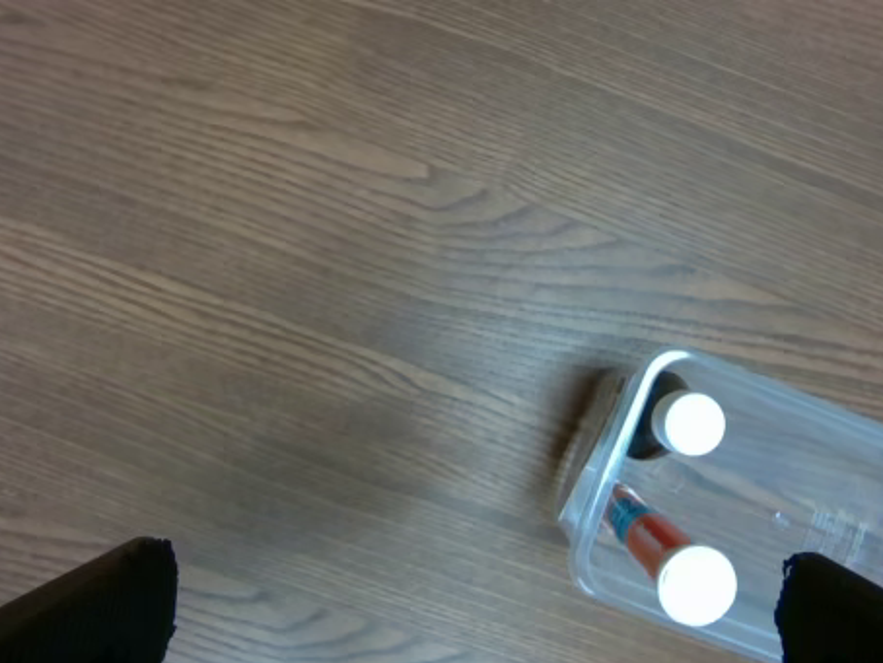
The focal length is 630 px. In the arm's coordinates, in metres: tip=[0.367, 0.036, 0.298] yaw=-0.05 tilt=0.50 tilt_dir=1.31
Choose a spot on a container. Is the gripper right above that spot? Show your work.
Container: at (815, 483)
Going straight down, the gripper lands at: (418, 419)
Error right in the picture ~ 0.267 m
Error up in the picture ~ -0.044 m
Picture right, in the arm's axes = (cos(yaw), sin(yaw)) = (cos(-0.05), sin(-0.05)) = (0.999, -0.050)
Picture up, in the arm's axes = (-sin(yaw), cos(yaw)) = (0.050, 0.999)
Move = error right * picture right + error up * picture up = 0.267 * (0.999, -0.050) + (-0.044) * (0.050, 0.999) = (0.265, -0.057) m
New position = tip + move = (0.367, 0.036) + (0.265, -0.057) = (0.632, -0.021) m
Length of the move = sqrt(0.265**2 + (-0.057)**2) = 0.271 m
Lined up (within 0.02 m)? 0.271 >= 0.02, so no
